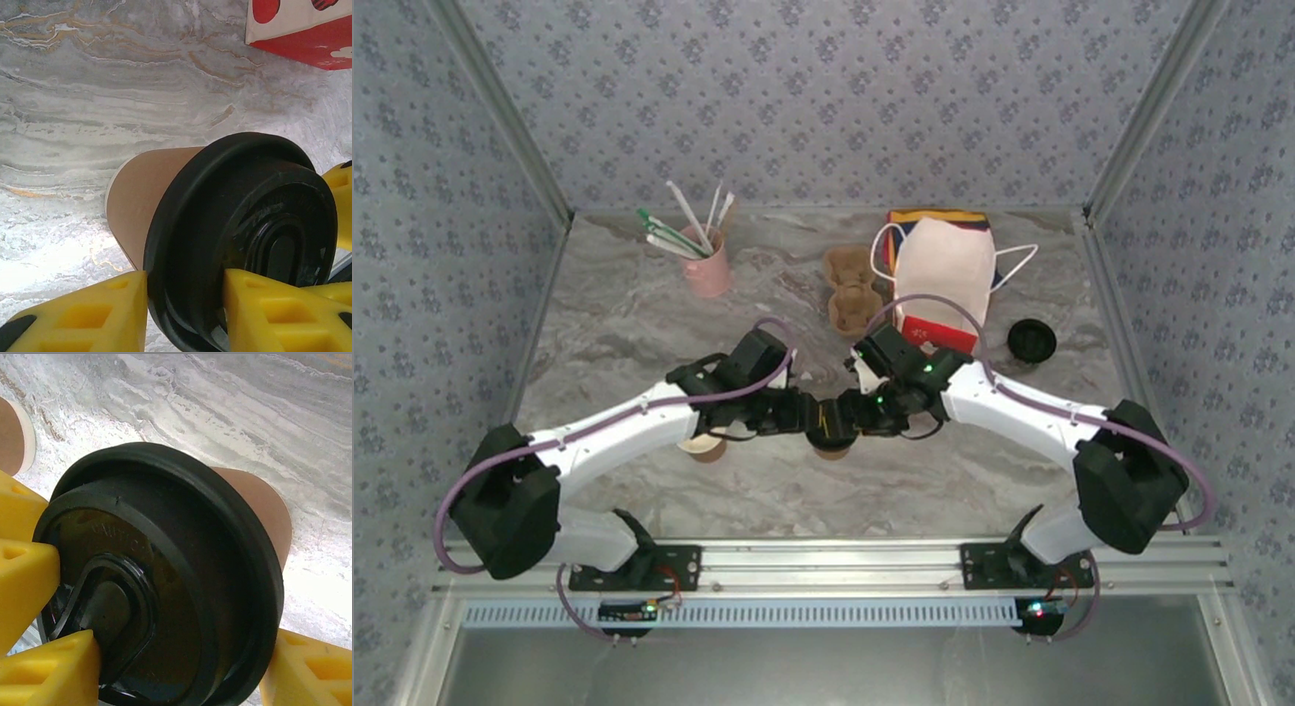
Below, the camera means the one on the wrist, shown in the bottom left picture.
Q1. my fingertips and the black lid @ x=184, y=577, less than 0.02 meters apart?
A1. nope

